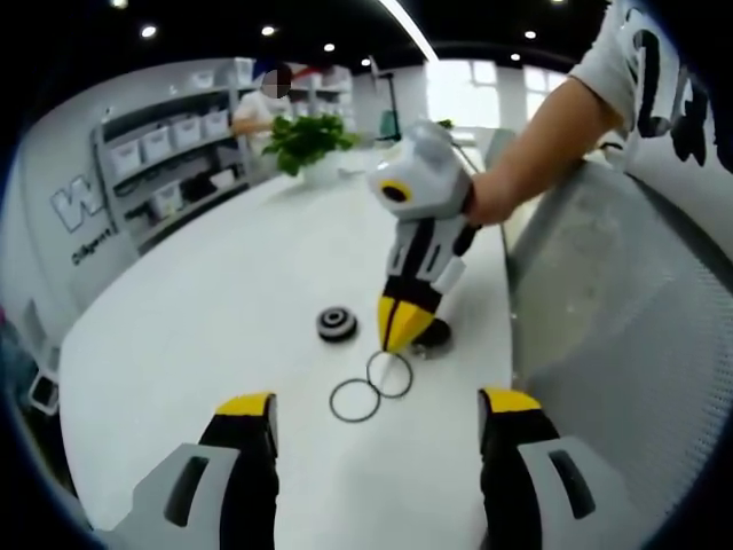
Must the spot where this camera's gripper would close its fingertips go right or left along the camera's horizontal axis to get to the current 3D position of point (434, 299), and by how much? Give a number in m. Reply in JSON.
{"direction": "right", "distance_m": 0.047}

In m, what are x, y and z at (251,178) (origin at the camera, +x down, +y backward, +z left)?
(-1.067, -2.142, 1.265)

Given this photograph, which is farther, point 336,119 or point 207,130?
point 207,130

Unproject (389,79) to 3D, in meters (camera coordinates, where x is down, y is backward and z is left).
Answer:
(-1.760, -1.592, -0.144)

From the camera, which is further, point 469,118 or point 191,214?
point 469,118

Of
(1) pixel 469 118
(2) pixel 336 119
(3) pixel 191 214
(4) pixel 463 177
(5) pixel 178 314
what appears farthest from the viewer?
(1) pixel 469 118

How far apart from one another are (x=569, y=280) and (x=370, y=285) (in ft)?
0.835

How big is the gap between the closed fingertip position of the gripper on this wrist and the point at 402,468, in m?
0.083

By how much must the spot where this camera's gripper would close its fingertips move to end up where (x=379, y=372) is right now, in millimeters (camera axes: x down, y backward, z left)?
(26, -98, -2)

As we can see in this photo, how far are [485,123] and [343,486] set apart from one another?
489.4cm

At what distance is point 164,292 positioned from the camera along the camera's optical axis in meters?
0.386

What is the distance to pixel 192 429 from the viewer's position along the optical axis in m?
0.161

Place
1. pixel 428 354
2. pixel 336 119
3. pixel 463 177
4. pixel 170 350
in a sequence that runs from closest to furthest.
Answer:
pixel 463 177 → pixel 428 354 → pixel 170 350 → pixel 336 119

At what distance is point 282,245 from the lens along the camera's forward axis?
0.465m

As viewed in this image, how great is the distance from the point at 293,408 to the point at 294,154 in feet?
2.670

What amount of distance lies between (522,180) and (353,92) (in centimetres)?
464.5

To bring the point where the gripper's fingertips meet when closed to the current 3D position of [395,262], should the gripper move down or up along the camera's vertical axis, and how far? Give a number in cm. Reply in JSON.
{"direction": "up", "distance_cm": 7.6}

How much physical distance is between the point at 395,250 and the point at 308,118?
758 millimetres

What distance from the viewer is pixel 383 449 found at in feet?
0.502

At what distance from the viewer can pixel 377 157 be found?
132.6 cm

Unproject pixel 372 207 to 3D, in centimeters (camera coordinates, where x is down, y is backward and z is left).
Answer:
(-17.5, -56.8, 0.2)

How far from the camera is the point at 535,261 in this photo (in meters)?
0.291

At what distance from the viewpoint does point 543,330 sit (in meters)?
0.227

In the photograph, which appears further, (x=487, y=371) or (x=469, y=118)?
(x=469, y=118)

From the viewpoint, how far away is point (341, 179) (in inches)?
35.62

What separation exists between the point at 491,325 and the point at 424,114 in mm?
4671

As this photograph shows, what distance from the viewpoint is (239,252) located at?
0.473 metres
